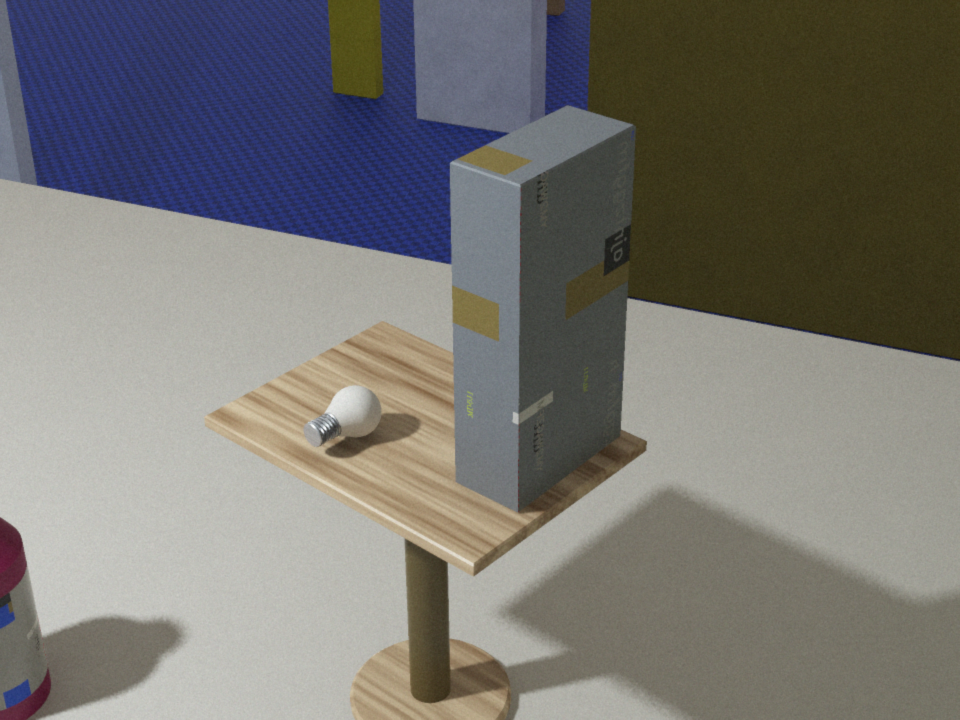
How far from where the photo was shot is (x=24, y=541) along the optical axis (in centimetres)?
104.6

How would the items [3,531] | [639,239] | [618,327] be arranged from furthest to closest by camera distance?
[639,239]
[3,531]
[618,327]

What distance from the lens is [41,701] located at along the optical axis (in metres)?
0.91

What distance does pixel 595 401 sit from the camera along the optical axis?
0.77 m

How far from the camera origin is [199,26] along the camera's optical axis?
404.5 centimetres

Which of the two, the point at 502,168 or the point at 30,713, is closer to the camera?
the point at 502,168

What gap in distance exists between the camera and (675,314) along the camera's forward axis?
130.7cm

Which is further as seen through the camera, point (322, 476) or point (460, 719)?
point (460, 719)

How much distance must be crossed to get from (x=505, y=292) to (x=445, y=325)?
0.61 m

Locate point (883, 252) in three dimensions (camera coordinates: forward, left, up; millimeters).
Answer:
(2532, -668, 178)

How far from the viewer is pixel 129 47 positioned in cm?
391.1

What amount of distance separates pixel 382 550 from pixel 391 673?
12.9cm

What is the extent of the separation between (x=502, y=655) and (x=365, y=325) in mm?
423

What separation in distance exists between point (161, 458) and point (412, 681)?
0.32 metres

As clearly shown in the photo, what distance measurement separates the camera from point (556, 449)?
0.76 meters

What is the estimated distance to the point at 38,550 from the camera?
1.04 metres

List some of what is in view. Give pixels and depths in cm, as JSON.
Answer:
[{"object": "bulb", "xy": [345, 416], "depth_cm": 78.6}]

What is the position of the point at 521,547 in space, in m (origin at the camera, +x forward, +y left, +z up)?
(1.036, -0.028, -0.127)
